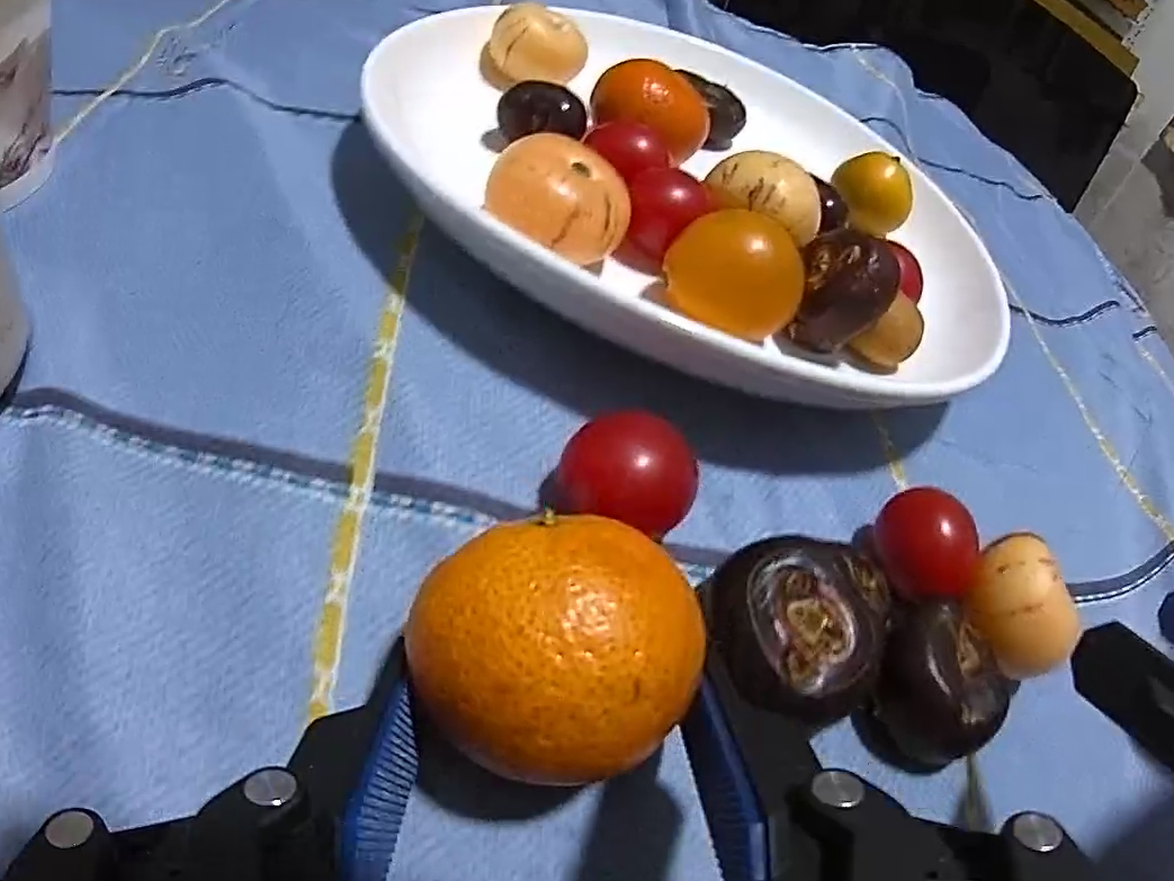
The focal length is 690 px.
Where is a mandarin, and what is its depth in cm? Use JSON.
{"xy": [558, 637], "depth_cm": 9.3}
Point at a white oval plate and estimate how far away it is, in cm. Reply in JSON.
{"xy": [427, 103], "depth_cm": 22.3}
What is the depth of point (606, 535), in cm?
10.5
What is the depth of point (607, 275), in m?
0.20
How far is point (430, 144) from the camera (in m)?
0.21
